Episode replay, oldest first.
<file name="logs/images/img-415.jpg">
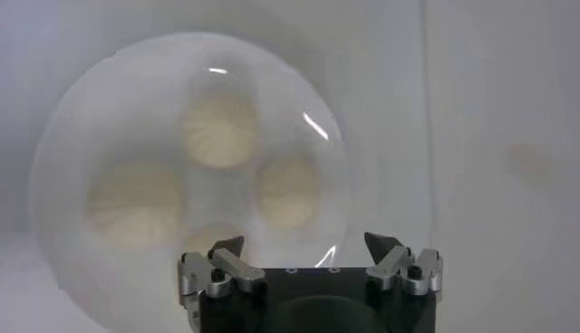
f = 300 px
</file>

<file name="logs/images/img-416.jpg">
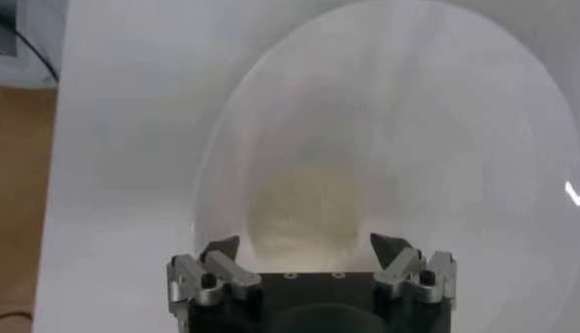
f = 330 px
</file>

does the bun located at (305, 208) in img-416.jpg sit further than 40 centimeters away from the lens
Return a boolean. false
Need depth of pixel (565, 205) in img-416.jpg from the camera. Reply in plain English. 27.1 centimeters.
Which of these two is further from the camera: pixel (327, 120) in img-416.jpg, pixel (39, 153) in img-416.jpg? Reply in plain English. Pixel (39, 153) in img-416.jpg is deeper.
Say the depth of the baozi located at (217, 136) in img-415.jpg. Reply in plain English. The baozi located at (217, 136) in img-415.jpg sits about 32.3 centimeters away.
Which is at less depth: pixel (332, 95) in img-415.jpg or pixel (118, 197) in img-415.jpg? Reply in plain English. Going with pixel (118, 197) in img-415.jpg.
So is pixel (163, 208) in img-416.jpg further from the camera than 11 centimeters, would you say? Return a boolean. true
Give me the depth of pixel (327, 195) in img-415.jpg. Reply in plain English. Pixel (327, 195) in img-415.jpg sits about 37.1 centimeters away.
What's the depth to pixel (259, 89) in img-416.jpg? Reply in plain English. 22.1 centimeters or so.
